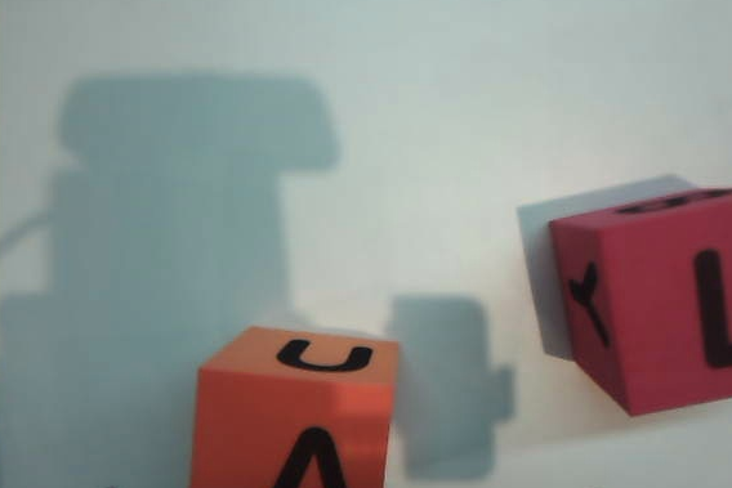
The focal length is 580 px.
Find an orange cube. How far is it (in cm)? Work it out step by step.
Position in the image: (293, 413)
Endpoints: (195, 435), (386, 455)
Size in pixels = sqrt((386 - 195)**2 + (455 - 435)**2) = 192 px
True size ~ 5.0 cm
Depth = focal length * true size / size in pixels = 580 * 5.0 / 192 = 15.1 cm
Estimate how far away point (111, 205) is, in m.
0.198
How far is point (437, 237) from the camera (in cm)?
19.8
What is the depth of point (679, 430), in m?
0.205
